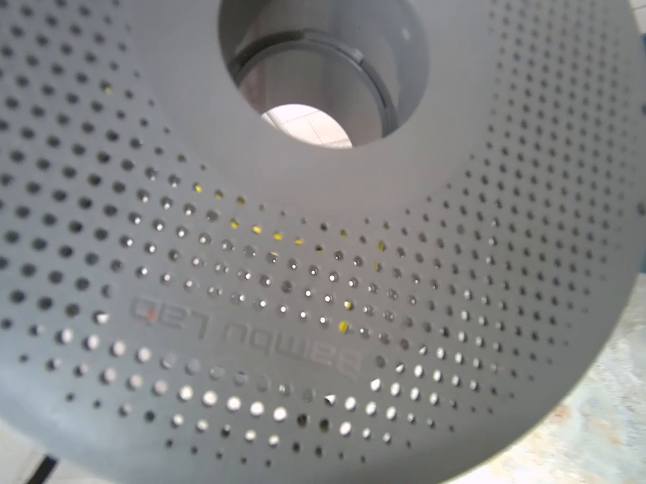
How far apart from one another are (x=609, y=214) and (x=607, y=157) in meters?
0.019

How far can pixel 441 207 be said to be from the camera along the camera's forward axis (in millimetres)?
71

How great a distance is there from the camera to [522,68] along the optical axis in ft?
0.292

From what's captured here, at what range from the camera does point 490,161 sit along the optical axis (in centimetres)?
8.0

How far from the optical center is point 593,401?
0.802 ft

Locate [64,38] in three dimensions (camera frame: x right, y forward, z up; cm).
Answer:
(-5.5, 5.8, 4.0)

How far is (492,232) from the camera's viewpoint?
74 mm

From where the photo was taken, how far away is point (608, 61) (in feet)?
0.316

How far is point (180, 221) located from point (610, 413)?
360 millimetres

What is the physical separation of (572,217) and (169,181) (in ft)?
0.350

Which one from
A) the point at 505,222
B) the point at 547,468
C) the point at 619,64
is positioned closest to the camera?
the point at 505,222

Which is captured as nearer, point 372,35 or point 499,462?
point 372,35

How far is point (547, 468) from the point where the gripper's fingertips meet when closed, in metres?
0.282

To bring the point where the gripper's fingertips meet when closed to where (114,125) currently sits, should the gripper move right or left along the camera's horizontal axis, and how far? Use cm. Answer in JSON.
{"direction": "left", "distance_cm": 3.8}

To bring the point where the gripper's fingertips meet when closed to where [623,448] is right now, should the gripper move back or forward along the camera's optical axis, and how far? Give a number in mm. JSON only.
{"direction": "forward", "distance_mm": 132}

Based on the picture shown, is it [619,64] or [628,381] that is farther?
[628,381]

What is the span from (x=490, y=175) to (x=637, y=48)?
71mm

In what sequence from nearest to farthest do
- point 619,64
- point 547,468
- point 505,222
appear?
point 505,222 → point 619,64 → point 547,468

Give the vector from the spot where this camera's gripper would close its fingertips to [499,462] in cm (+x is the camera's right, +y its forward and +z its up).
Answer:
(17.2, 16.1, -13.9)

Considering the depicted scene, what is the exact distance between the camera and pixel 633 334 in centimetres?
25.4

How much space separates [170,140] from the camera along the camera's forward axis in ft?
0.189

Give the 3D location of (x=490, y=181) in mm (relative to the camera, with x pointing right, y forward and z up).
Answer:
(46, 79, 15)

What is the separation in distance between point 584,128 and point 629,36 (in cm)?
3.6

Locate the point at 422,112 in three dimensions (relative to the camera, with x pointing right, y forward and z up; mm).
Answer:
(27, 78, 33)

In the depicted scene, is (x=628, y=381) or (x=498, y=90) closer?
(x=498, y=90)

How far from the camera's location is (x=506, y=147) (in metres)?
0.083

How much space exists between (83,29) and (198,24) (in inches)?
0.93
